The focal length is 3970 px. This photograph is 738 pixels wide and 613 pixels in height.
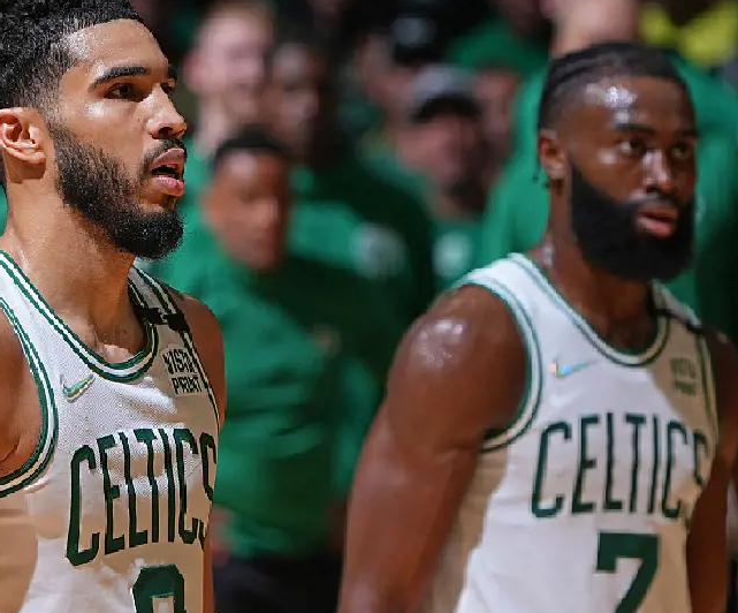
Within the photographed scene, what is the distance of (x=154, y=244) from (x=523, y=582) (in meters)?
2.17

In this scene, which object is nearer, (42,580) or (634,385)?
(42,580)

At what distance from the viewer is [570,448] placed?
8.05 meters

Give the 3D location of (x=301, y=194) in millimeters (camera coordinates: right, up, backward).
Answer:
(-226, 374, -13253)

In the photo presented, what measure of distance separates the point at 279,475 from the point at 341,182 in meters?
1.75

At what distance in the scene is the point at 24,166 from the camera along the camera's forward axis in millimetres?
6156

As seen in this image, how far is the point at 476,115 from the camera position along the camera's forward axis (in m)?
15.2

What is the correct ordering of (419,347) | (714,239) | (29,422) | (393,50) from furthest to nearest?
(393,50) > (714,239) > (419,347) > (29,422)

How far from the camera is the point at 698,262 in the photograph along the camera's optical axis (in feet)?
36.8

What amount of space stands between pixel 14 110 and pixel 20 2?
215mm

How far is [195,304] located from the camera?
6.83 metres

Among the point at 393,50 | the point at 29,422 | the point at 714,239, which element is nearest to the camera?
the point at 29,422

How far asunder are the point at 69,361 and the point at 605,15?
5.47 m

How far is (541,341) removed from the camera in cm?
817

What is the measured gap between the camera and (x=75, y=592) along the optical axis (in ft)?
19.5

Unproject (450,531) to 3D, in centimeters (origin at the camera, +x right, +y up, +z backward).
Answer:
(17, -47, -821)

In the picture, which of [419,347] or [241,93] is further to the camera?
[241,93]

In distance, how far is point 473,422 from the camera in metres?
7.97

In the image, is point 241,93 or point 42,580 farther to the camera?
point 241,93

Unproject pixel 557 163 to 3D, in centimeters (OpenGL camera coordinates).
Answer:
(41, 31, -871)

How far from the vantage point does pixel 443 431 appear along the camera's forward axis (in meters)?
7.96

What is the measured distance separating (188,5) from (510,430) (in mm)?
11740

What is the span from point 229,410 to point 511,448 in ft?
13.2
